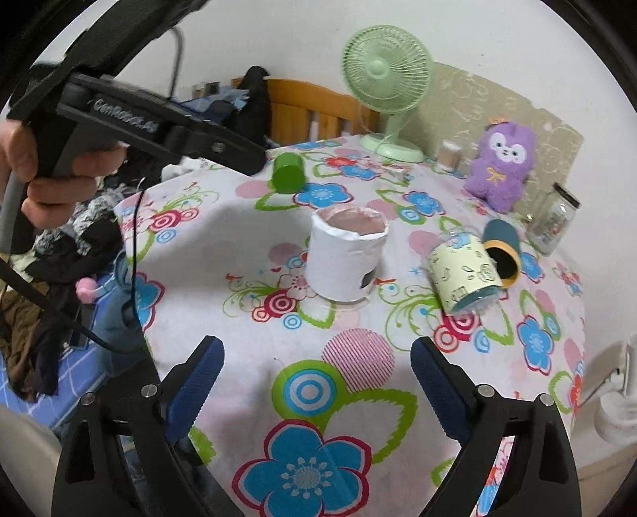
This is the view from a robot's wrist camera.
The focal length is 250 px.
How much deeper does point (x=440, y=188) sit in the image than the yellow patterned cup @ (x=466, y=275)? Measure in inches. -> Roughly 9.8 inches
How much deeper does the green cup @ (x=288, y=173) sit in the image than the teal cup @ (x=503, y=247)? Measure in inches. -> Roughly 3.8 inches
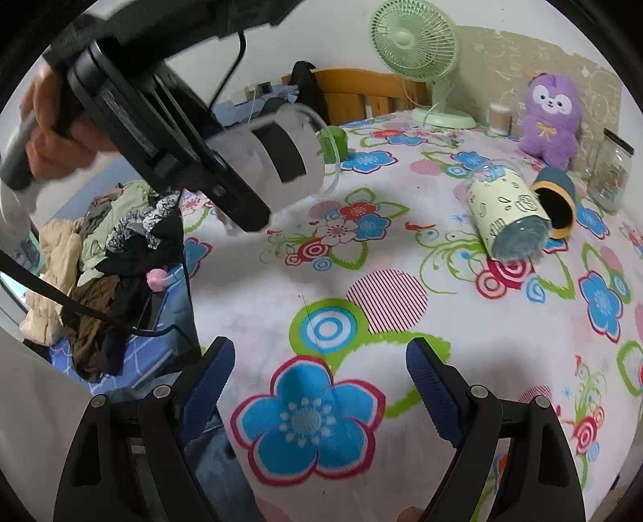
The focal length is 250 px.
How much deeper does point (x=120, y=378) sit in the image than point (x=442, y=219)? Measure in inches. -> Roughly 12.1 inches
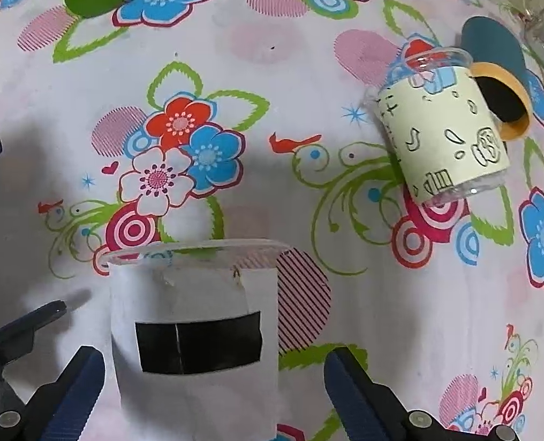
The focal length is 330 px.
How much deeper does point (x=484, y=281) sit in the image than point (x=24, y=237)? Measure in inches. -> Roughly 1.2 inches
